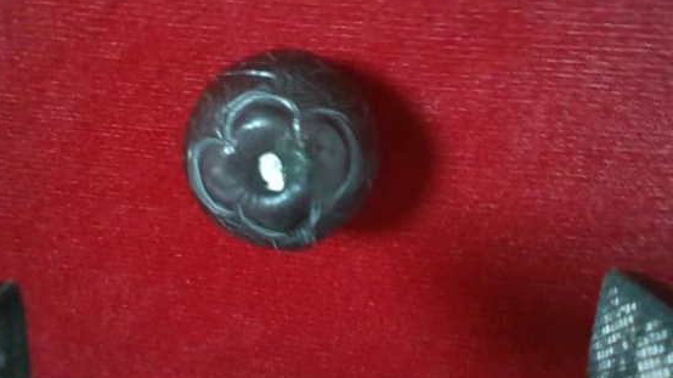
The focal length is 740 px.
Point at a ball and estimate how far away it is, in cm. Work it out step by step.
Position in the image: (280, 148)
Opposite edges: (212, 82), (347, 217)
Size in the image = √((347 − 212)² + (217 − 82)²) = 191 px
Actual size ≈ 5.6 cm
Distance from the camera = focal length × actual size ÷ size in the image = 740 × 5.6 ÷ 191 = 21.7 cm
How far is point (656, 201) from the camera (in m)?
0.249
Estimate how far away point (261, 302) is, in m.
0.277
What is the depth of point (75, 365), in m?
0.292
